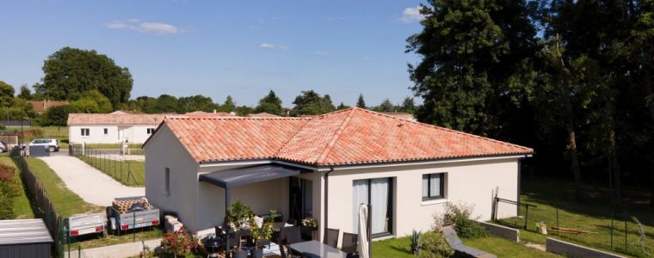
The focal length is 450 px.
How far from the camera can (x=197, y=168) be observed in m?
14.8

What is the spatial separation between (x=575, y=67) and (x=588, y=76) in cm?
91

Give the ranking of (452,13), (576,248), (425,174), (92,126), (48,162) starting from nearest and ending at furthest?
(576,248)
(425,174)
(452,13)
(48,162)
(92,126)

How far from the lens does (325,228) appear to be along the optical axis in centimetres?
1387

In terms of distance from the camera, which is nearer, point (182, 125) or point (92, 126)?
point (182, 125)

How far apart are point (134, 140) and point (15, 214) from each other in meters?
44.0

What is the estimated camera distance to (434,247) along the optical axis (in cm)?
1232

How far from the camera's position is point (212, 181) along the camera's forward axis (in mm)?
13945

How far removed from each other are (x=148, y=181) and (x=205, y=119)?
4000 millimetres

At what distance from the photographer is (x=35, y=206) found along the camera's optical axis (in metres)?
19.6

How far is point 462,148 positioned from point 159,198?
12320 millimetres

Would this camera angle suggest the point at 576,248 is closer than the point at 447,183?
Yes

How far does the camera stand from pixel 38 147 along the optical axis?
42.1m

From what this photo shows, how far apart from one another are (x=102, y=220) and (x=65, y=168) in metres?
22.6

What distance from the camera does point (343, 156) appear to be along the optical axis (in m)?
14.6

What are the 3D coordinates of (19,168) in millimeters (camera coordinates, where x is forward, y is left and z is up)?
(31422, 21399, -2783)

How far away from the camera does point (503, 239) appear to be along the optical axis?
15.6 meters

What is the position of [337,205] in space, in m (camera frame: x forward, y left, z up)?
(14.26, -0.34, -2.40)

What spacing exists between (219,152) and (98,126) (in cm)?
4935

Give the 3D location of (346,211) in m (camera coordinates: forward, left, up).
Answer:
(14.47, -0.62, -2.63)

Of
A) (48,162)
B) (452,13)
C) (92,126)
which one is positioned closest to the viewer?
(452,13)

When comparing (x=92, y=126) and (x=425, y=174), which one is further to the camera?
(x=92, y=126)

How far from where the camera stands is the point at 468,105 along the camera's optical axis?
3150 cm
